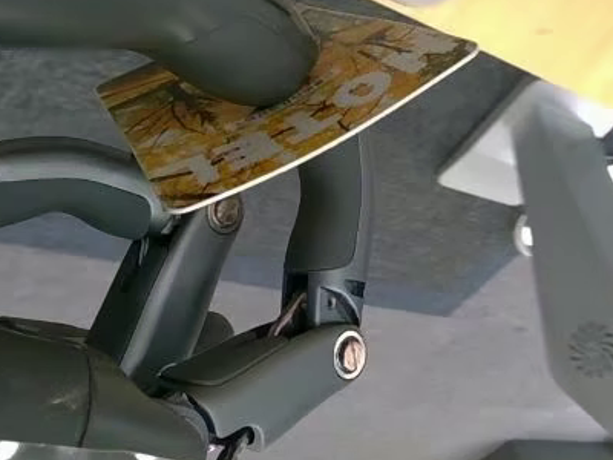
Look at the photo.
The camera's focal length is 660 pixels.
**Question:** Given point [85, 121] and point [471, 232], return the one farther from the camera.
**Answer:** point [471, 232]

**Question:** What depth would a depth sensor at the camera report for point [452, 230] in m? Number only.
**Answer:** 1.70

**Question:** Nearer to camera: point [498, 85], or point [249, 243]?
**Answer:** point [498, 85]

